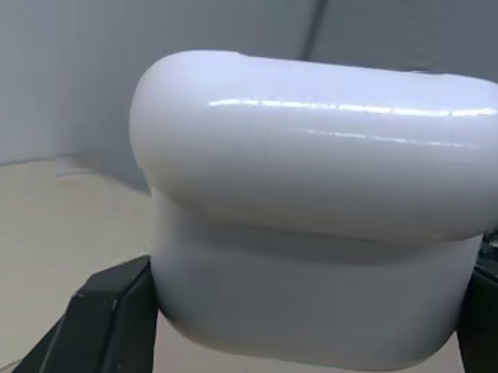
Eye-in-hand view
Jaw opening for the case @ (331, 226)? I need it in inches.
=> 1.8 in
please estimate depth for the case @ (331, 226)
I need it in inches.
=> 3.1 in
